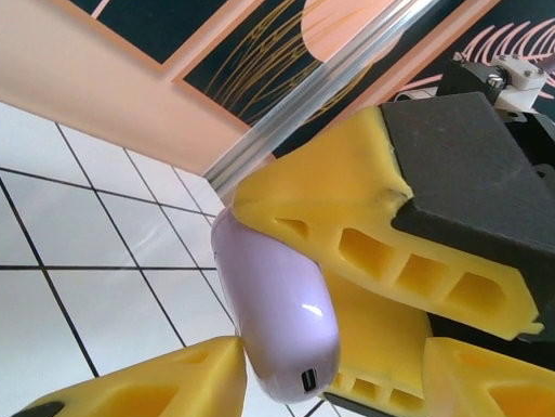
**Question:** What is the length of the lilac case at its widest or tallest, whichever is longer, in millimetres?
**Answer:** 37

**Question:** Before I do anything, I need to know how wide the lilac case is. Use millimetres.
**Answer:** 20

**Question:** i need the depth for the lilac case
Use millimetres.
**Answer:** 87

